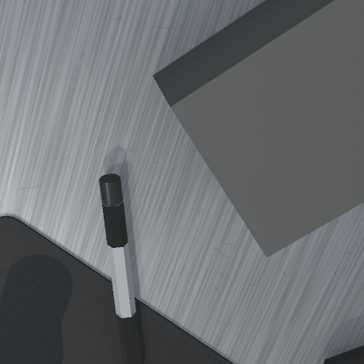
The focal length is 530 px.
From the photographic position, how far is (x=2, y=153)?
0.747 feet

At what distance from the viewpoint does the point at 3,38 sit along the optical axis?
0.21 m

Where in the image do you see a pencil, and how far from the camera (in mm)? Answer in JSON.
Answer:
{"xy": [121, 278], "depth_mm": 245}

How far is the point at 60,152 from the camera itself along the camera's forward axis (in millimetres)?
231

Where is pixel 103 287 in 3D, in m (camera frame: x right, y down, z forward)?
(-0.039, 0.052, 0.256)

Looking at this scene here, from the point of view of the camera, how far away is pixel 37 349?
0.865 feet

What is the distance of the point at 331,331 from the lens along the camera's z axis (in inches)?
11.20

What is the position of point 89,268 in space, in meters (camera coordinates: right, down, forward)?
(-0.045, 0.042, 0.252)

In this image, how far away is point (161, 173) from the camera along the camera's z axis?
0.792ft

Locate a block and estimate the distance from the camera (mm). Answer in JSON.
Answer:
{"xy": [298, 111], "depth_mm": 172}

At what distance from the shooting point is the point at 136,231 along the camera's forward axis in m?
0.25

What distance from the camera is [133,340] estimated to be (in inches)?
10.16
